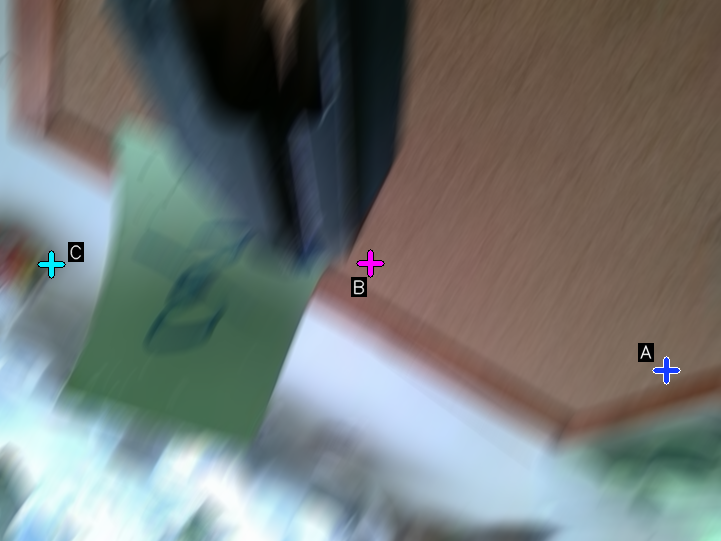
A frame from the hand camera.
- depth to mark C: 31.2cm
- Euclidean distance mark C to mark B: 23.9cm
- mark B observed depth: 23.9cm
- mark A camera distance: 24.5cm
